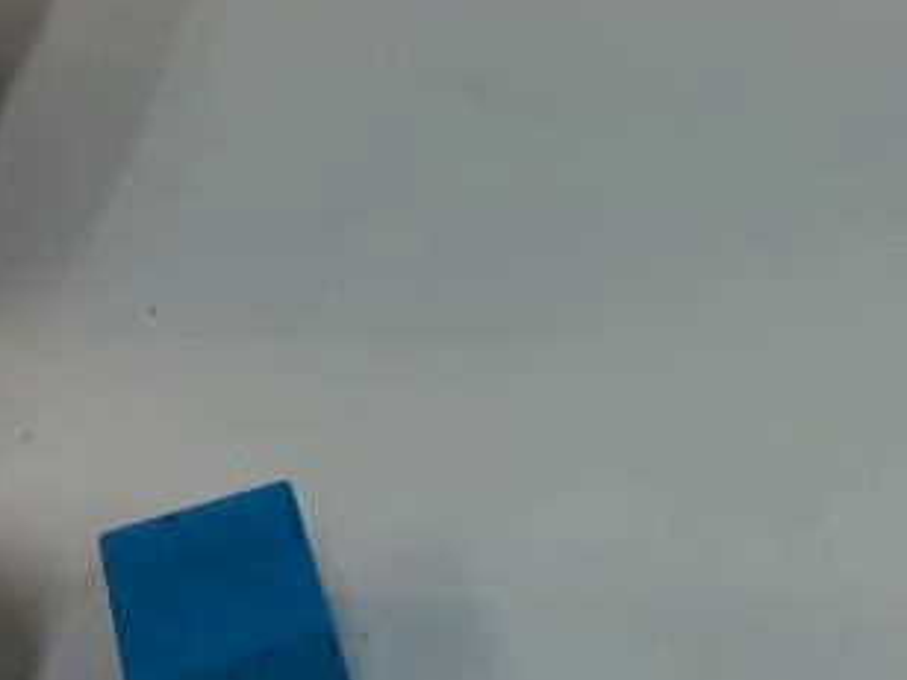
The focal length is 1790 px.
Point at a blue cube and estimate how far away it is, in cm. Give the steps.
Pixel: (234, 628)
Edge pixels: (122, 670), (331, 607)
Size in the image = sqrt((331 - 122)^2 + (670 - 607)^2) = 218 px
Physical size ≈ 4.9 cm
Depth = focal length * physical size / size in the image = 1790 * 4.9 / 218 = 40.2 cm
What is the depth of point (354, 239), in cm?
57.4
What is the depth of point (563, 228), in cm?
57.1
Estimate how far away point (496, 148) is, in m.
0.598
